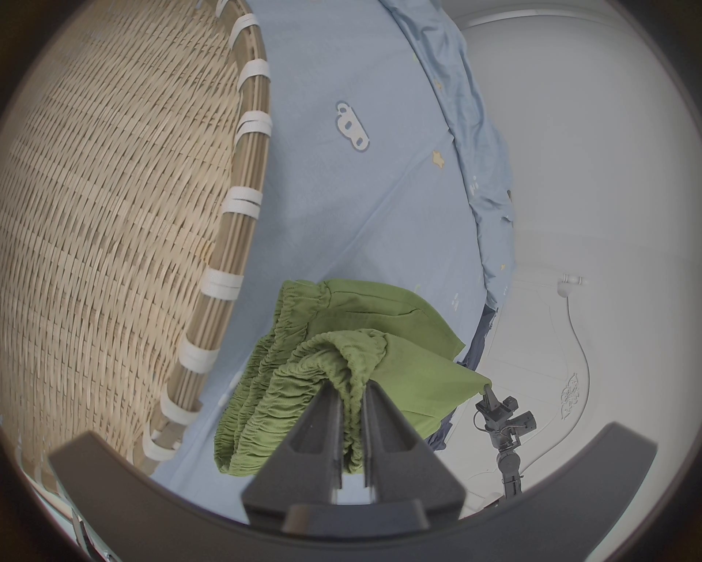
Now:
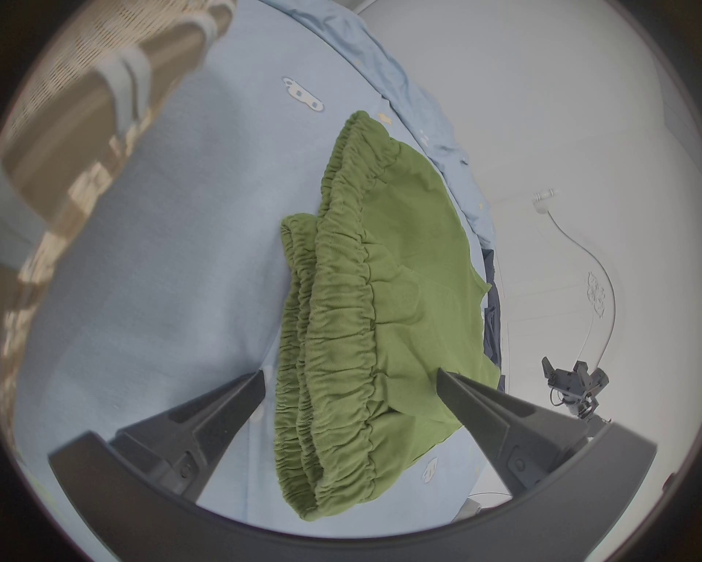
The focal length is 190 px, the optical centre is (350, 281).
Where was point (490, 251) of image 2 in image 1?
[493, 311]
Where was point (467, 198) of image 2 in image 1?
[492, 255]
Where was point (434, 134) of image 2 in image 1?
[486, 185]
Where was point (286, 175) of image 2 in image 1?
[294, 227]
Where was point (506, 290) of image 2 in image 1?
[493, 350]
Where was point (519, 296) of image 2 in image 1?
[502, 361]
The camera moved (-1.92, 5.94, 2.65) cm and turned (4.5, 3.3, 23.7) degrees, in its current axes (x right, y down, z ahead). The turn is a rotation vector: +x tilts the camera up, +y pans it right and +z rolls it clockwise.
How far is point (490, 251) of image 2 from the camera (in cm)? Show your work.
Same point in image 1: (493, 311)
Lens distortion: too large to triangulate
Depth ≈ 64.8 cm
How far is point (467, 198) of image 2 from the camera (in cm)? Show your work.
Same point in image 1: (492, 255)
Lens distortion: too large to triangulate
Depth ≈ 53.4 cm
